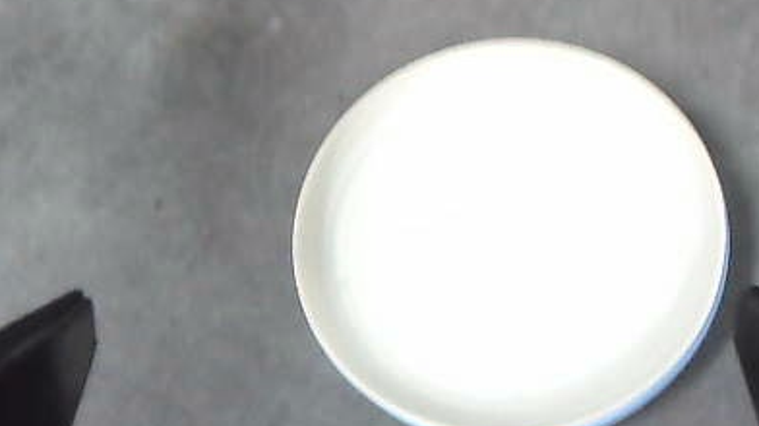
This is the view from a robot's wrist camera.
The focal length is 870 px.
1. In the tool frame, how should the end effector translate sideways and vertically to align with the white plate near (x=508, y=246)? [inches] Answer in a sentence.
To center the white plate near (x=508, y=246) on the tool axis, the gripper moves 1.8 in to the right and 5.8 in down.
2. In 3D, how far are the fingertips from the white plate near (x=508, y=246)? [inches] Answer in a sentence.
The distance separating the white plate near (x=508, y=246) from the fingertips is 12.4 in.
